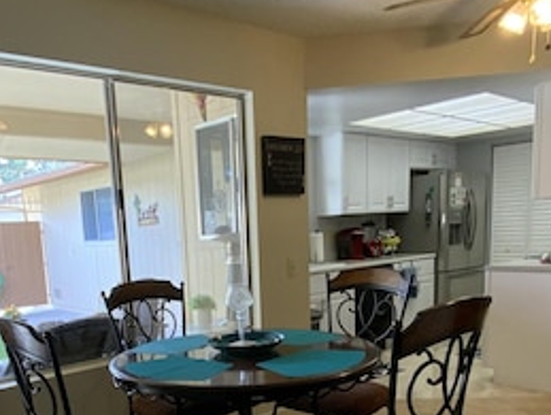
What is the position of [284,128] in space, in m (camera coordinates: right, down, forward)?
(0.03, -0.46, 3.96)

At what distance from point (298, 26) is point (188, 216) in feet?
4.55

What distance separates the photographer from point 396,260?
628cm

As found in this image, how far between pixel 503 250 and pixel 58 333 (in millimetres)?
6134

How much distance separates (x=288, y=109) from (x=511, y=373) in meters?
2.45

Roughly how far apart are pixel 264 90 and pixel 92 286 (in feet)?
5.25

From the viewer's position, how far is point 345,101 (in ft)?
15.1

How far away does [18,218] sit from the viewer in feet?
9.78

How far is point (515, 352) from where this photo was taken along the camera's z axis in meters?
4.26

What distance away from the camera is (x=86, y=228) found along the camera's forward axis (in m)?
3.29

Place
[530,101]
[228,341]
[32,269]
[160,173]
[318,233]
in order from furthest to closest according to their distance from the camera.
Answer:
[318,233] > [530,101] > [160,173] > [32,269] > [228,341]

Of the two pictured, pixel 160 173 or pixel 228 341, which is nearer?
pixel 228 341

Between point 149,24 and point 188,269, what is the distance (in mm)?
1615

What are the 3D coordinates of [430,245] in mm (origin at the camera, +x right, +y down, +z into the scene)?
(1701, 482, 6792)

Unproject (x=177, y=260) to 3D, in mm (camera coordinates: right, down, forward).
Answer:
(-690, 385, 4045)

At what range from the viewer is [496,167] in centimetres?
758

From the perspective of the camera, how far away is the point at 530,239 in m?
7.32

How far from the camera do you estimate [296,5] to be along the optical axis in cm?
351

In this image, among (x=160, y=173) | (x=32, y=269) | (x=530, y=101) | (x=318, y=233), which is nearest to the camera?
(x=32, y=269)

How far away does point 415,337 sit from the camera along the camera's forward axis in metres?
1.58

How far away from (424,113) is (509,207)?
97.8 inches

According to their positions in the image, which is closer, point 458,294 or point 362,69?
point 362,69

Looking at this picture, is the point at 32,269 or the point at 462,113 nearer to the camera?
the point at 32,269
